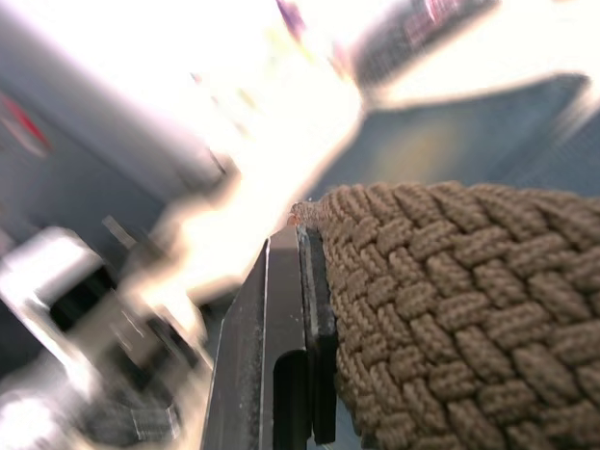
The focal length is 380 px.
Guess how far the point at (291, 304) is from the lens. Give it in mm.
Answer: Approximately 64 mm.
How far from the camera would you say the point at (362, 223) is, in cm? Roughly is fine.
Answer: Approximately 7 cm.
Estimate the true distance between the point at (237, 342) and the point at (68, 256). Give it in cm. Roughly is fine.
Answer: Approximately 19 cm.
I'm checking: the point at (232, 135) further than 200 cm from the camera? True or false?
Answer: False.
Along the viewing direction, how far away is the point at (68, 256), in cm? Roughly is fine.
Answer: Approximately 21 cm.
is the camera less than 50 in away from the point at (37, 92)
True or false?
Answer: True.
